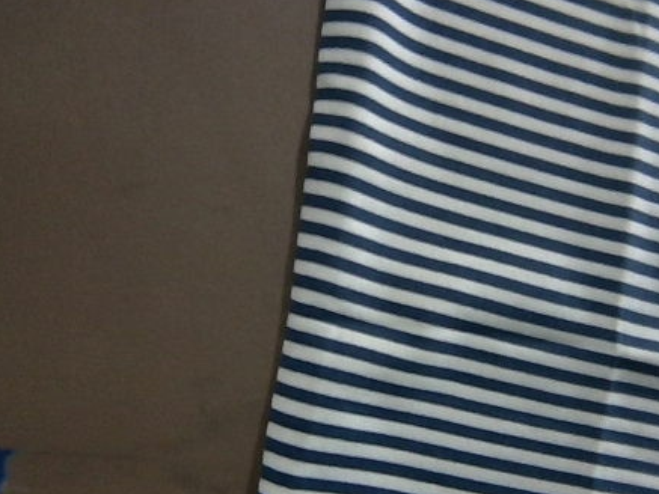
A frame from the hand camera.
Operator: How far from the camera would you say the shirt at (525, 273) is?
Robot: 179 mm
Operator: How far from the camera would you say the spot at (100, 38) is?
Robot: 163 mm
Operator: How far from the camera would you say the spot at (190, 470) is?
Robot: 163 mm
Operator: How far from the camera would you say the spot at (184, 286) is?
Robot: 165 mm
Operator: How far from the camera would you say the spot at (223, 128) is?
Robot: 167 mm
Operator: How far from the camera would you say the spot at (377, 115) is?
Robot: 173 mm
